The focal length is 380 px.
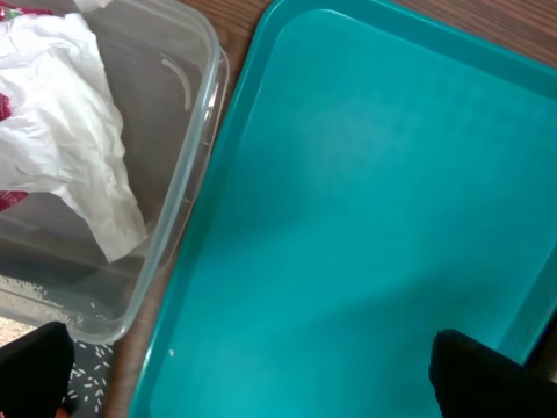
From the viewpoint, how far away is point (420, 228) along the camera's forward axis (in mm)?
314

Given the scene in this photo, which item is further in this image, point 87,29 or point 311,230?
point 311,230

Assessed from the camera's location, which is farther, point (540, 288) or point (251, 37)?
point (540, 288)

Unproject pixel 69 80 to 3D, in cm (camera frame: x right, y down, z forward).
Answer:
(-13.6, -8.3, 23.4)

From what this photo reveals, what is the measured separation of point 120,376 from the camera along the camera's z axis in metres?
0.324

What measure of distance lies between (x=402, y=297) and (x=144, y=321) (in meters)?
0.219

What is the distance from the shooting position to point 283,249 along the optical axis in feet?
1.013

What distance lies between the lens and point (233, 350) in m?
0.326

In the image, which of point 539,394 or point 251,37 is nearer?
point 539,394

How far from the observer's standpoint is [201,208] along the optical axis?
29.2 centimetres

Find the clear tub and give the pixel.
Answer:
(196, 116)

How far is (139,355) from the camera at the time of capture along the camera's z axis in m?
0.320

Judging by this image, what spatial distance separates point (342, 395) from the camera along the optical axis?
13.50 inches

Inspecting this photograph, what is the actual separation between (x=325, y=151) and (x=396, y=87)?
70 mm

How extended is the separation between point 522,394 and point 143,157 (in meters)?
0.269

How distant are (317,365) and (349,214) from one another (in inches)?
5.43

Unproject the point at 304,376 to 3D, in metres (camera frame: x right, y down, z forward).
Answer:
(0.023, 0.149, 0.336)

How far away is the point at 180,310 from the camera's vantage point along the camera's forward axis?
31.4 cm
